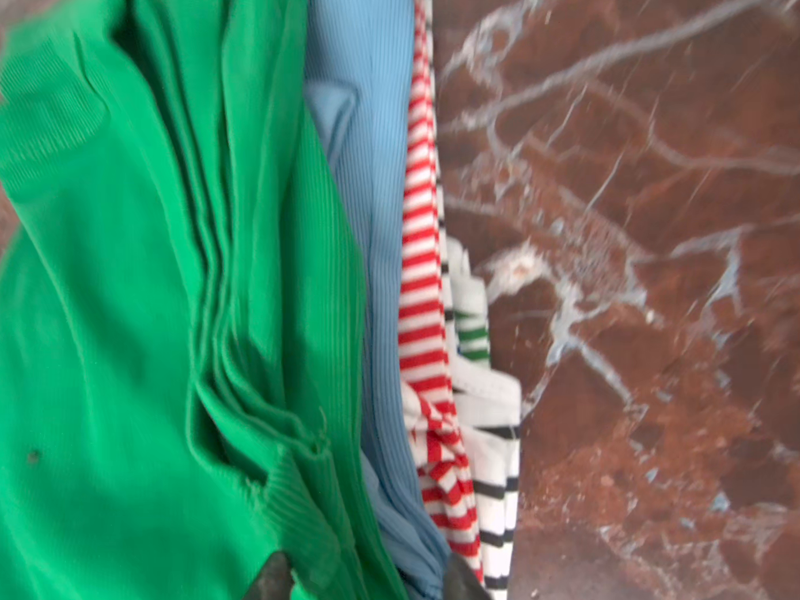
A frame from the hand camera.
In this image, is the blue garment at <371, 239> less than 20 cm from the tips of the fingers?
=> yep
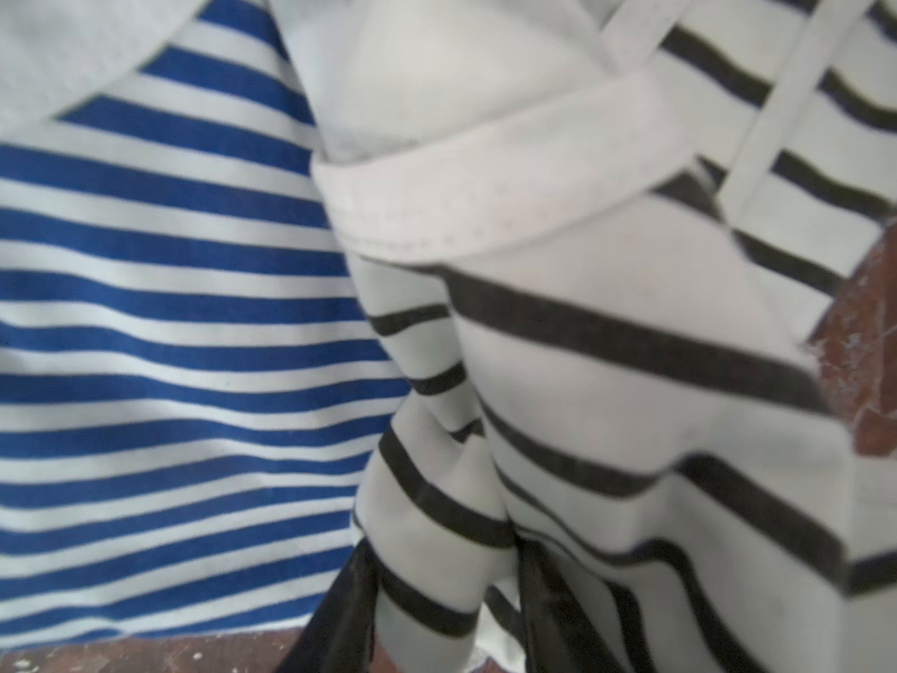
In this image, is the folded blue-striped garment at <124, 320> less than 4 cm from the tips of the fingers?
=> nope
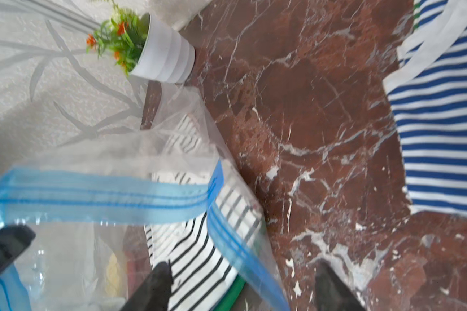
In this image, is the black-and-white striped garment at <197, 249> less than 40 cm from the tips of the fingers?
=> yep
